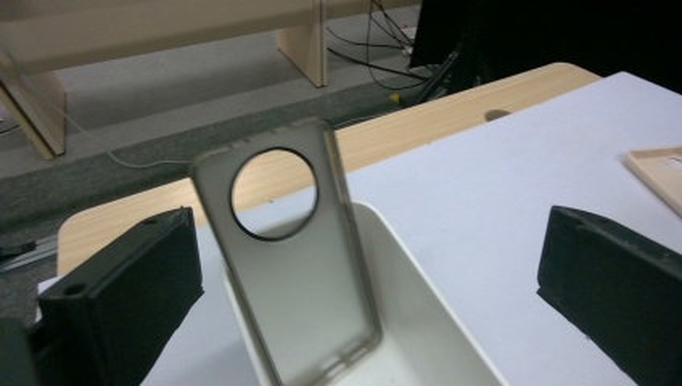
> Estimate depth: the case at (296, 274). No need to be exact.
0.21 meters.
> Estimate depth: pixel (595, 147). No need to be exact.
0.42 meters.
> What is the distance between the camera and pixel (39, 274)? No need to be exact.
1.07 meters.
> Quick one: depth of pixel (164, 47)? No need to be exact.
1.40 meters.
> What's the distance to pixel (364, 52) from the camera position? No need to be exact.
2.12 meters.
